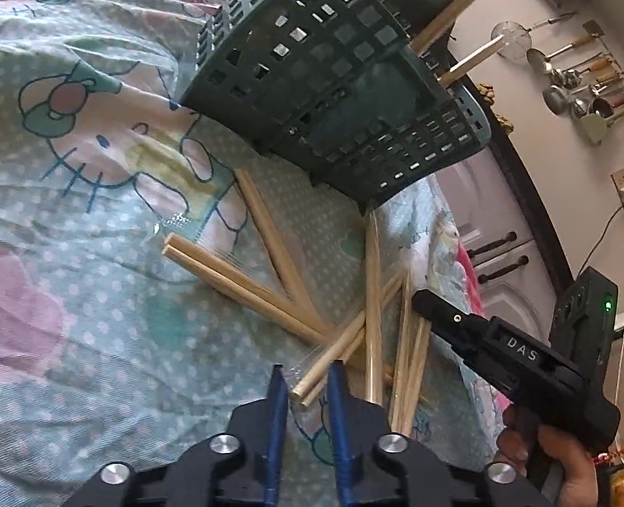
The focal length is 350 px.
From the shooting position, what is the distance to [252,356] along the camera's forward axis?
0.411 feet

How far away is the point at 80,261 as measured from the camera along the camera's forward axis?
91 mm

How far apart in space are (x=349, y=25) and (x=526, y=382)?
21.6 centimetres

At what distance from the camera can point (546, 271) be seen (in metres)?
0.650

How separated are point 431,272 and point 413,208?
7.9cm

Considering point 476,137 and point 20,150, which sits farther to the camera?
point 476,137

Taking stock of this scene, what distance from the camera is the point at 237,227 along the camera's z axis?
0.152 metres

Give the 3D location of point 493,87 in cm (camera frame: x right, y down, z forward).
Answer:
(65.5, -62.3, 106.9)

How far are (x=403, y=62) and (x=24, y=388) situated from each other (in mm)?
202

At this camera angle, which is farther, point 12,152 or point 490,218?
point 490,218

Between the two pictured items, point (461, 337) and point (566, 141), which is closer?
point (461, 337)

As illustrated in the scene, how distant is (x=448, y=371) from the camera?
0.271 metres

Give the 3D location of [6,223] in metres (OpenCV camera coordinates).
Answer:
(-0.088, -0.012, 0.074)

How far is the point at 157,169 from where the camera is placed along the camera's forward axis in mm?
131

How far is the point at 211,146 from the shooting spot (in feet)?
0.538

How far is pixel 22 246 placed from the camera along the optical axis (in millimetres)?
77

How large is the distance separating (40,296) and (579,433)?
10.45 inches

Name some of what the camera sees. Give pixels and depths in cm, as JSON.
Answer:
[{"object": "mint cartoon-cat print cloth", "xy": [15, 272], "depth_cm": 7.2}]
